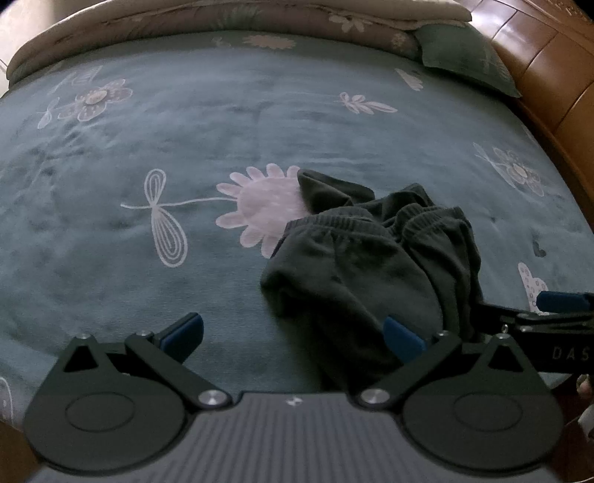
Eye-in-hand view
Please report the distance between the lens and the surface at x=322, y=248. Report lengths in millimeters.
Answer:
230 millimeters
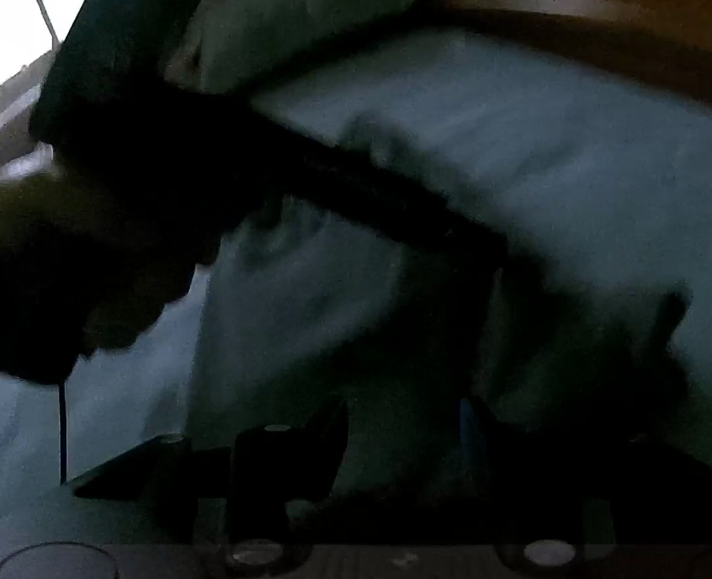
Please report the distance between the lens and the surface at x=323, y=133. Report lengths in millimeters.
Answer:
485 millimeters
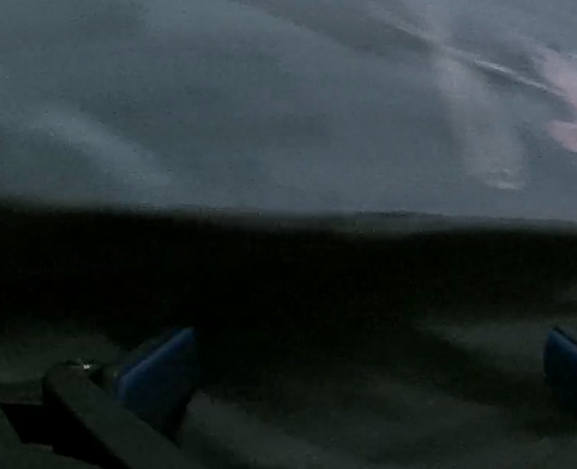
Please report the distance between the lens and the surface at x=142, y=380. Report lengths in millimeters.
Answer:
112 millimeters
